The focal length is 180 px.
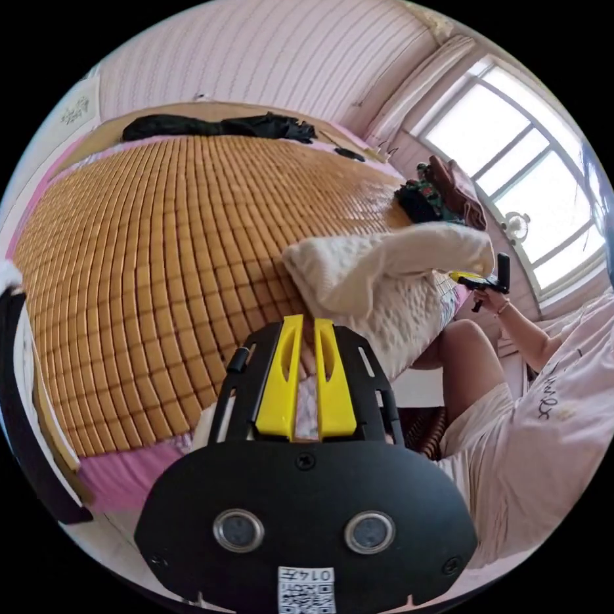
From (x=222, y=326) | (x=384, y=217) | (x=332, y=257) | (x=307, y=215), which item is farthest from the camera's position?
(x=384, y=217)

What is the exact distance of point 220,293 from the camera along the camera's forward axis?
0.314 m

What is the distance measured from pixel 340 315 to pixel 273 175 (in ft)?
1.812

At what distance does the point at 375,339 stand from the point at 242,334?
284 millimetres

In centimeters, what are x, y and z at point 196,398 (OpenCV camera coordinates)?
(-16.7, 13.6, 22.9)

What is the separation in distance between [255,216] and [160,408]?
0.454 meters

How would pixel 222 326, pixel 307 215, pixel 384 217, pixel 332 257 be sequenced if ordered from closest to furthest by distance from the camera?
1. pixel 222 326
2. pixel 332 257
3. pixel 307 215
4. pixel 384 217

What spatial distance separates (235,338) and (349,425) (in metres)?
0.272

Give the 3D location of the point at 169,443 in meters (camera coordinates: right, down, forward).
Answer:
(-0.207, 0.199, 0.182)

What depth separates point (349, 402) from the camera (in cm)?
6.8

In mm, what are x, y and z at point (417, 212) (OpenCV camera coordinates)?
(628, -548, 866)

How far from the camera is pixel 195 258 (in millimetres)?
322

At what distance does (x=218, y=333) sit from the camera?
28.5 cm

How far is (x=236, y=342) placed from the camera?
292 mm

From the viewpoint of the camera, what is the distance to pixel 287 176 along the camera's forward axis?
1.942 feet

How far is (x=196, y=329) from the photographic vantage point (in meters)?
0.272

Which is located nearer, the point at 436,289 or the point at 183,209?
the point at 183,209

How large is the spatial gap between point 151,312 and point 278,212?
1.301 ft

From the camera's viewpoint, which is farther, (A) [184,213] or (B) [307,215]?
(B) [307,215]

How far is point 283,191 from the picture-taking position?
20.96 inches

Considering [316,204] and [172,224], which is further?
[316,204]

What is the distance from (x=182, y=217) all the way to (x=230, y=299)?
248 millimetres

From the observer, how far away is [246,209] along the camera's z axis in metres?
0.431
